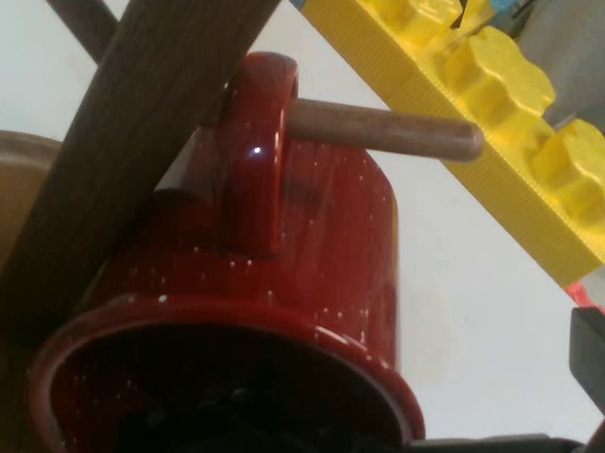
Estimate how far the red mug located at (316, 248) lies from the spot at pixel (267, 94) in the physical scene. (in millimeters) Just about 39 mm.
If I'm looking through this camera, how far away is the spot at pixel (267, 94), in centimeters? It's roughly 14.2 cm from the lens.
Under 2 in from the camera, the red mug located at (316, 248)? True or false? False.
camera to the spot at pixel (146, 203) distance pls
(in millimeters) 165 mm, roughly.
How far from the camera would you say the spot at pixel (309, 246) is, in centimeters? Estimated at 15.5 cm.
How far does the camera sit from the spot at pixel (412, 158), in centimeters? The camera is 44.2 cm from the spot at pixel (412, 158).
